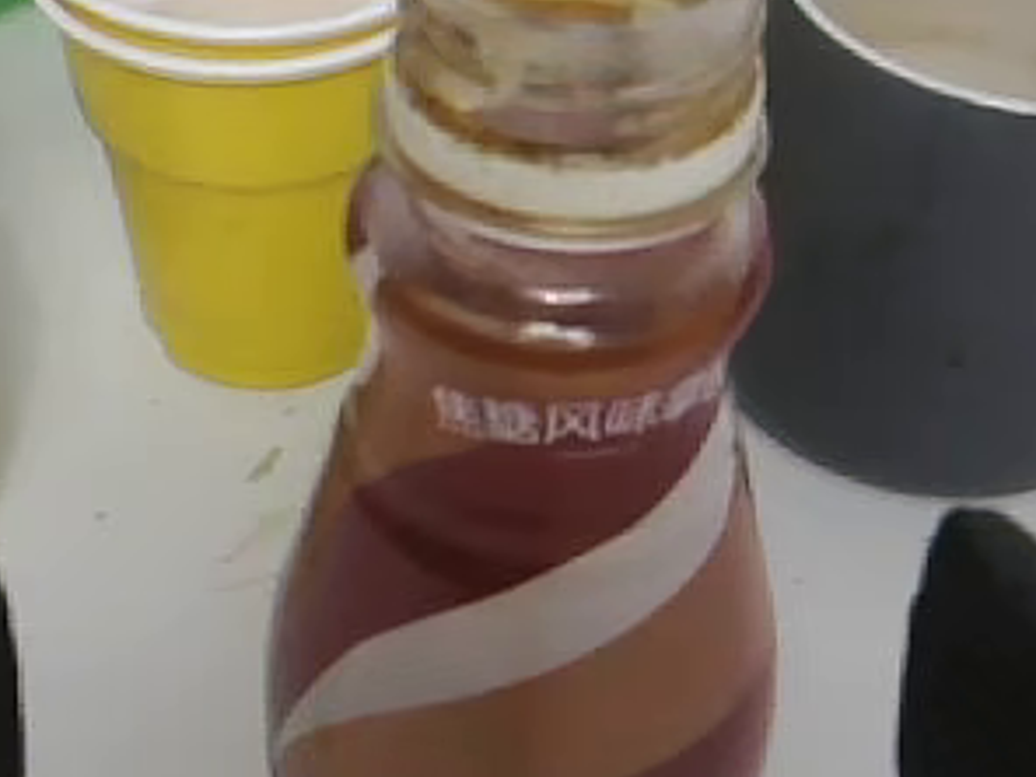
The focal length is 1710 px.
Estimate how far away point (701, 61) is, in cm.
12.5
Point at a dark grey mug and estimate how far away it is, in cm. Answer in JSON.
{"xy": [1023, 54], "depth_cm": 31.0}
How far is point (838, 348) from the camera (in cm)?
27.4
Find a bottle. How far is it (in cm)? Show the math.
Pixel: (526, 645)
Edges: (316, 498), (750, 498)
Span in the image = 750 - 316 = 434 px
Physical span ≈ 4.1 cm
Depth = focal length × physical span / span in the image = 1710 × 4.1 / 434 = 16.2 cm
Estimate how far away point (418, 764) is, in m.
0.16
